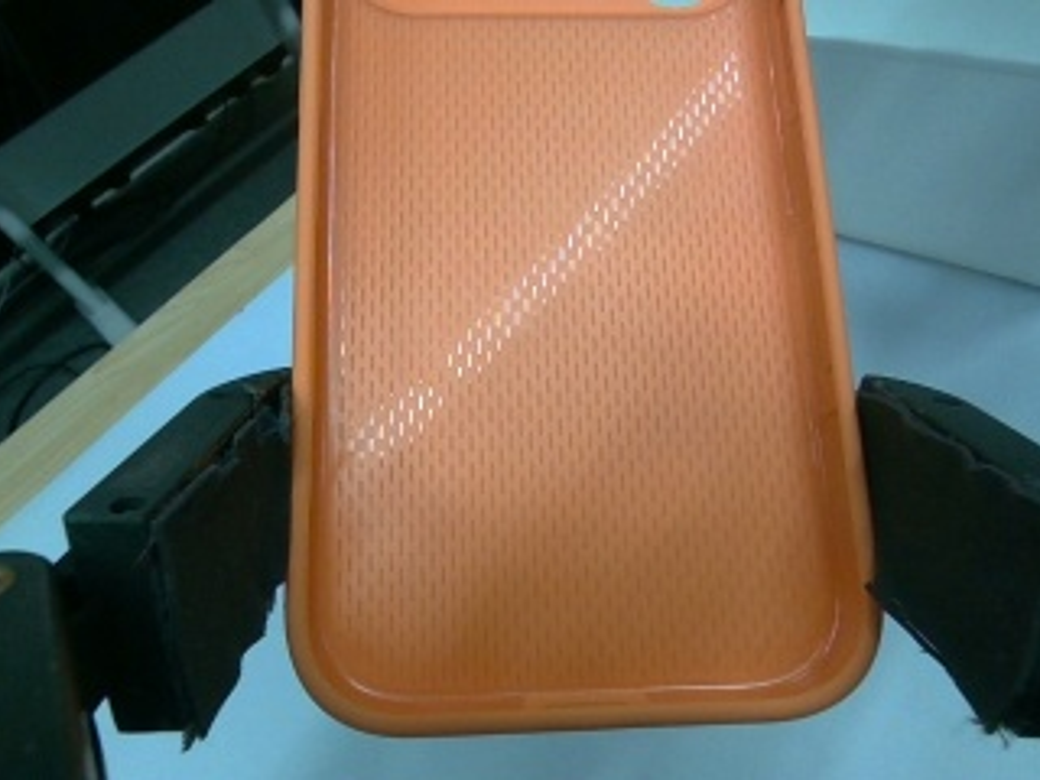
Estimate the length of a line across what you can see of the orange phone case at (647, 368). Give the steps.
True size ≈ 6.8 cm
Edges: (297, 368), (846, 368)
Size in the image = 846 - 297 = 549 px
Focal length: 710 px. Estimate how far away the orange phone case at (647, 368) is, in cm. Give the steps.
Distance from the camera = focal length × true size / size in the image = 710 × 6.8 / 549 = 8.8 cm
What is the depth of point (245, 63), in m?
1.648
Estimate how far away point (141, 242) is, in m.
1.805
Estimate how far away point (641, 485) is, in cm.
9.0
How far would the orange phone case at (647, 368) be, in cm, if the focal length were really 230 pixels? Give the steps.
Distance from the camera = focal length × true size / size in the image = 230 × 6.8 / 549 = 2.8 cm
